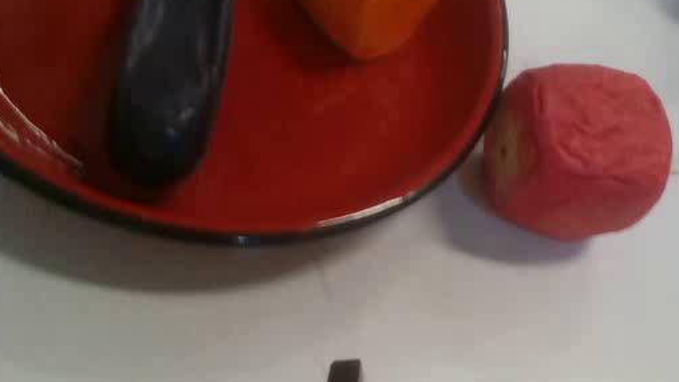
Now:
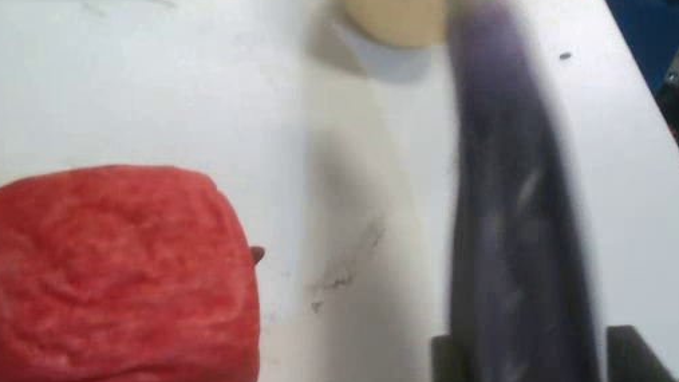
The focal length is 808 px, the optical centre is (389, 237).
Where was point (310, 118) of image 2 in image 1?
[664, 58]
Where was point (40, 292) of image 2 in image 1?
[571, 125]
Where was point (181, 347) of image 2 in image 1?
[634, 171]
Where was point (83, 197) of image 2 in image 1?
[588, 80]
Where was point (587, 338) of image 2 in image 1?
out of view
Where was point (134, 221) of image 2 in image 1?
[613, 98]
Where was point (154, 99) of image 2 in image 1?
[570, 29]
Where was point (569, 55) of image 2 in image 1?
out of view
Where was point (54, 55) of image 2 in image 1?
out of view
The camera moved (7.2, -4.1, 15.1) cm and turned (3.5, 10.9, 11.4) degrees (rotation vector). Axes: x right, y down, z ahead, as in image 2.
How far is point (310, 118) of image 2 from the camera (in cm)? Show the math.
Same point in image 1: (664, 58)
Lens distortion: small
Corrected for the turn = (664, 58) rotated by (-3.5, -10.9, -11.4) degrees = (466, 82)
Shift in x = 466 - 310 = 156 px
Pixels from centre = 466 - 389 = 77 px
Depth = (focal length * move right - pixels from centre * move ahead) / shift = (808 * 7.2 - 77 * 15.1) / 156 = (5817.6 - 1162.7) / 156 = 4654.9 / 156 = 29.8 cm
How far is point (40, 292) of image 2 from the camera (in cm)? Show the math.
Same point in image 1: (571, 125)
Lens distortion: small
Corrected for the turn = (571, 125) rotated by (-3.5, -10.9, -11.4) degrees = (395, 159)
Shift in x = 395 - 40 = 355 px
Pixels from centre = 395 - 389 = 6 px
Depth = (focal length * move right - pixels from centre * move ahead) / shift = (808 * 7.2 - 6 * 15.1) / 355 = (5817.6 - 90.6) / 355 = 5727 / 355 = 16.1 cm
